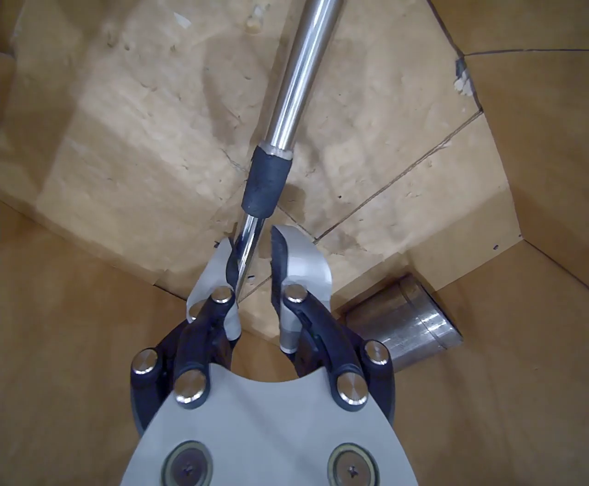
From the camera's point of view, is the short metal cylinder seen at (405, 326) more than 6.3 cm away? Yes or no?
Yes

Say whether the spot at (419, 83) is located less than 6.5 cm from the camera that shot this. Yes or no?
No

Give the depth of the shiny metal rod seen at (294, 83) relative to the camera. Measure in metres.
Around 0.088 m

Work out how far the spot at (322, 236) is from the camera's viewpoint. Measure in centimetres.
Around 14.4 cm

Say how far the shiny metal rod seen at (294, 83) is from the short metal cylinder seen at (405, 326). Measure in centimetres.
Around 15.3 cm

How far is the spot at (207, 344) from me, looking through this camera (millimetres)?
Around 70 mm

